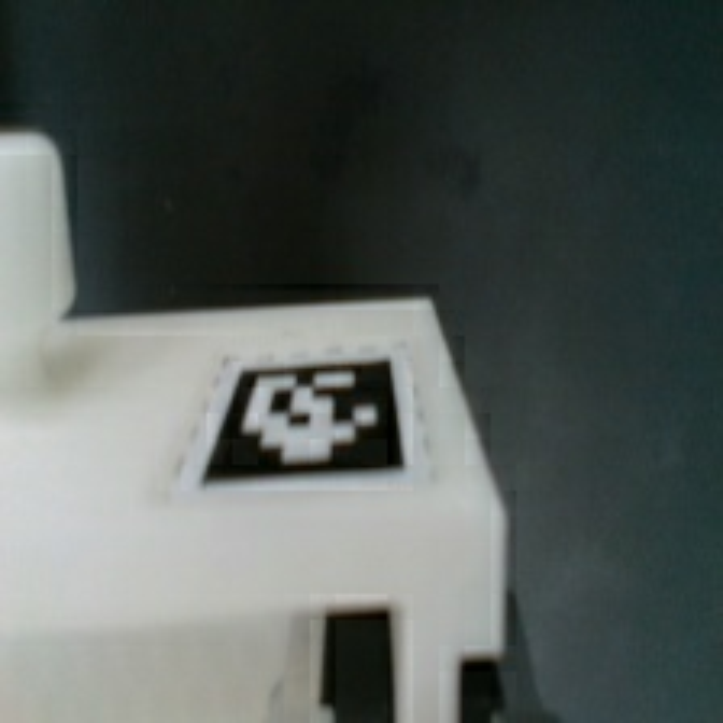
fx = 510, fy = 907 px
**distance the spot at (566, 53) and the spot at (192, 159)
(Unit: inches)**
3.7in

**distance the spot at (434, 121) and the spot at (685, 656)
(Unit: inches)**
4.8in

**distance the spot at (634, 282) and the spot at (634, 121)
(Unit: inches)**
0.9in

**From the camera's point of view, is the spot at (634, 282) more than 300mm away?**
no

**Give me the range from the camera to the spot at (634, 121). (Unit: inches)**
5.0in

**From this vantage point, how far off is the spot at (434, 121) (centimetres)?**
12.6cm

